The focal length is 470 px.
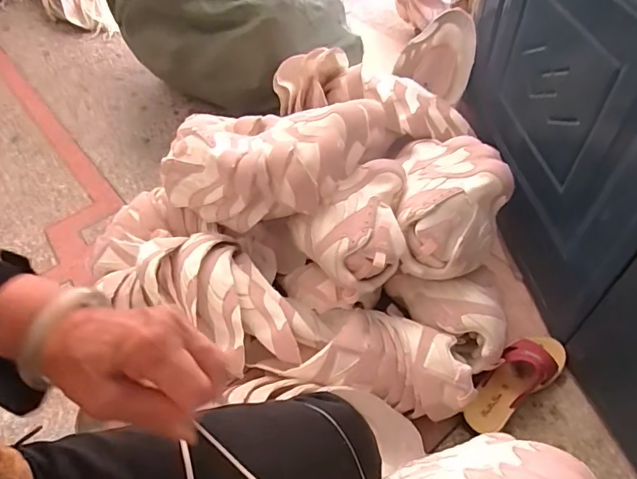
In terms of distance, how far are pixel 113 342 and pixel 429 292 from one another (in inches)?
24.01

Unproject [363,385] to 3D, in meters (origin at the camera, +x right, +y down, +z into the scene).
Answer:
(0.068, 0.220, 0.712)

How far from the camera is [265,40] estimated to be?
39.75 inches

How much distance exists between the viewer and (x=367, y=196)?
0.768m

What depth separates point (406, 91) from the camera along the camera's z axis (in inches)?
36.69

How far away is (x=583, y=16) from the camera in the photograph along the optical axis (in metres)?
0.675

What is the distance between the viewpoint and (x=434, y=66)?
1.073 m

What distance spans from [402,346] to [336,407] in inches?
14.33

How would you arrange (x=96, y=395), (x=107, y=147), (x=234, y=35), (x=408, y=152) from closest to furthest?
1. (x=96, y=395)
2. (x=408, y=152)
3. (x=234, y=35)
4. (x=107, y=147)

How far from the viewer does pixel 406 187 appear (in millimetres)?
811

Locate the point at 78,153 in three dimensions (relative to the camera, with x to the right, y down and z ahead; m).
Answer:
(-0.633, -0.228, 1.248)

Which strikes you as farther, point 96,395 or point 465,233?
point 465,233

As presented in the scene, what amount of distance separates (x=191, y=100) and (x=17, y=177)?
1.615 ft

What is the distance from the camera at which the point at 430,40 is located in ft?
3.355

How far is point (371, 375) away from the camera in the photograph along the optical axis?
711 mm

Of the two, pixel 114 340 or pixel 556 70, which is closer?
pixel 114 340

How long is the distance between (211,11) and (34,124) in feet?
2.255

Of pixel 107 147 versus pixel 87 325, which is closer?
pixel 87 325

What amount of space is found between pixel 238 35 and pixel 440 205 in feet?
1.941

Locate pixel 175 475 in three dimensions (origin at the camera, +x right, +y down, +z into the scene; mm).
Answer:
(-98, 161, 324)

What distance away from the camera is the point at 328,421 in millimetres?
359

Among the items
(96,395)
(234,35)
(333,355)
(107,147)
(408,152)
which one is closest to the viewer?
(96,395)

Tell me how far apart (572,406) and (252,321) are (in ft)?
1.798
